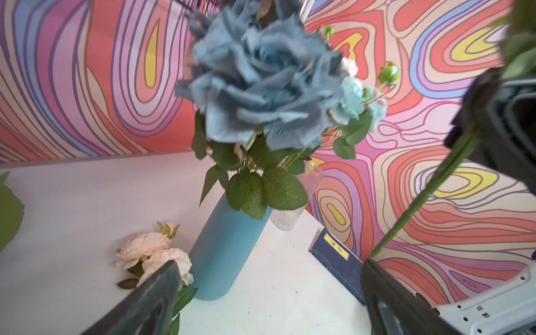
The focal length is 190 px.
Euclidean distance, fingertips → the blue vase (centimetres)? A rough figure will do.
Answer:
24cm
